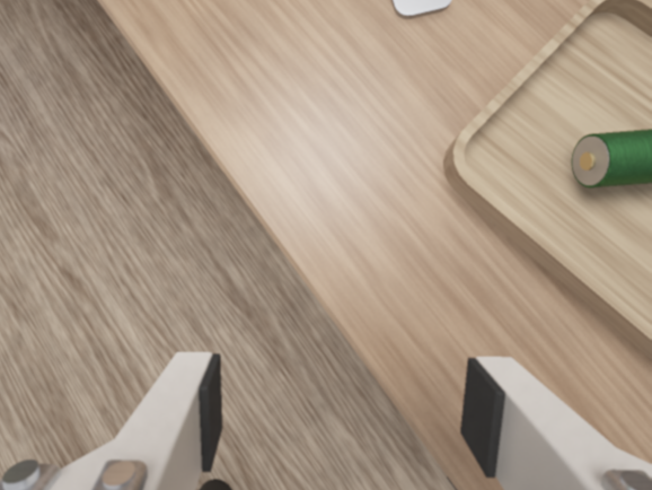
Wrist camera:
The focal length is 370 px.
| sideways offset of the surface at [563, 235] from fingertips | 96 mm right. |
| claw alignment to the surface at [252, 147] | 33 mm left / 65 mm up. |
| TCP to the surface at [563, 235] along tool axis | 61 mm. |
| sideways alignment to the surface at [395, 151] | 32 mm right. |
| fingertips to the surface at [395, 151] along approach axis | 81 mm. |
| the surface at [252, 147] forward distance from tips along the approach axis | 85 mm. |
